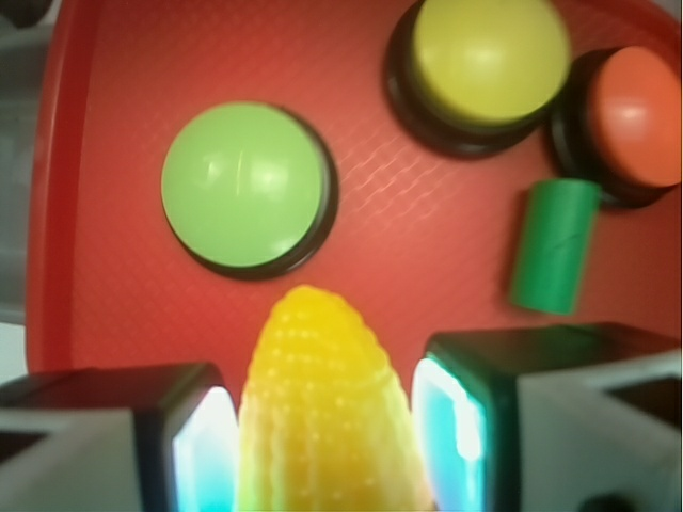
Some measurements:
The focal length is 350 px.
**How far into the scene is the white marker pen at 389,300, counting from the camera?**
This image doesn't seem to have a white marker pen in it.

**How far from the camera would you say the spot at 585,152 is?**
15.9cm

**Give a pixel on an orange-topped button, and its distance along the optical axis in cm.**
635,116, 14.4cm

